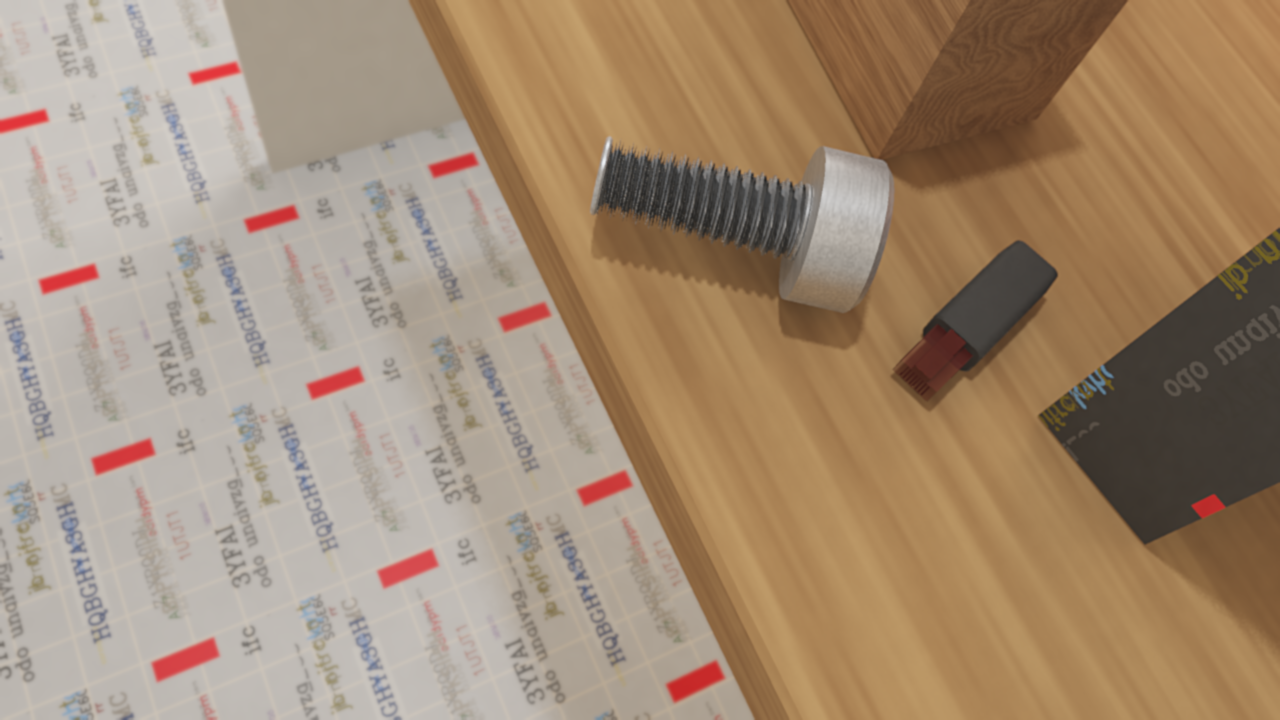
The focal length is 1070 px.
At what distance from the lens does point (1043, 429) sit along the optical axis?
0.269m

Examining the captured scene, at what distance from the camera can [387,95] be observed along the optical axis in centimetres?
118.3

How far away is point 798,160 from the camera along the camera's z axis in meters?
0.294

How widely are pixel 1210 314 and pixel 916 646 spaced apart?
9.4cm

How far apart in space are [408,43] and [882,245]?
3.208 ft

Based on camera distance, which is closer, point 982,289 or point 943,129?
point 982,289

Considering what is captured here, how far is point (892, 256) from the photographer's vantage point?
0.285 meters

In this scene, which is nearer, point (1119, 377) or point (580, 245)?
point (1119, 377)

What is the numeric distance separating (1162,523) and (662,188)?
141 millimetres

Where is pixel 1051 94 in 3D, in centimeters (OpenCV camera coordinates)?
(11.5, -7.4, 29.9)

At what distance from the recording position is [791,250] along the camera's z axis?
0.845 ft

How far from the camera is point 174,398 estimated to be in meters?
1.088

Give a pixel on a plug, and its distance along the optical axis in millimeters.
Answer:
(977, 318), 266 millimeters

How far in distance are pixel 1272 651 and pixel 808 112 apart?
17.9 centimetres

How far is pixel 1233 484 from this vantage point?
0.227 meters

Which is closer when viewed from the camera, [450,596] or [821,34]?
[821,34]

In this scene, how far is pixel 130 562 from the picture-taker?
3.331ft

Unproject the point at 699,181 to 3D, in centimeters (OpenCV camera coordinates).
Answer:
(1.4, -4.2, 25.5)
